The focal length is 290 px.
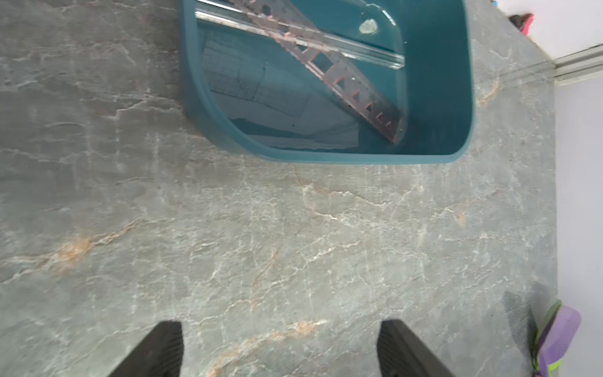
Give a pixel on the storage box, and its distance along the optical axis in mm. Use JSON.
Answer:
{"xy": [461, 52], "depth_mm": 266}

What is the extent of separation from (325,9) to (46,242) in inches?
10.13

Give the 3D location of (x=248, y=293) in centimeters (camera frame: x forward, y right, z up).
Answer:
(20.3, -3.8, -6.9)

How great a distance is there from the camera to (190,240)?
0.180 meters

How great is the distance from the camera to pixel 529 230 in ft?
1.579

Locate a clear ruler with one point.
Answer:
[359, 49]

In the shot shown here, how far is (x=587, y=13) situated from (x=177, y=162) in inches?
26.57

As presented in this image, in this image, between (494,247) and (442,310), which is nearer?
(442,310)

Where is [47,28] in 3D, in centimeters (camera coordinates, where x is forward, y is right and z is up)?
(13.8, -13.7, 8.0)

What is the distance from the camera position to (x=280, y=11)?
0.737 feet

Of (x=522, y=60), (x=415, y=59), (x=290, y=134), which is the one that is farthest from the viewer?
(x=522, y=60)

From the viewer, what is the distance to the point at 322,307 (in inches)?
9.49

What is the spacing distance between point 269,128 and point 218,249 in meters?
0.090

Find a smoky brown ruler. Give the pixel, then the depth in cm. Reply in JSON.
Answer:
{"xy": [310, 49], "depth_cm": 24.1}

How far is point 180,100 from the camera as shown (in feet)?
0.581

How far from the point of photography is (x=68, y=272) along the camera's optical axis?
0.470 ft

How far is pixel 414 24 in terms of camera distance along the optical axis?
29.0 cm

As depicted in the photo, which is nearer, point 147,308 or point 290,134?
point 147,308

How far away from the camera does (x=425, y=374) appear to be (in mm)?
75

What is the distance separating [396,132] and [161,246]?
234mm
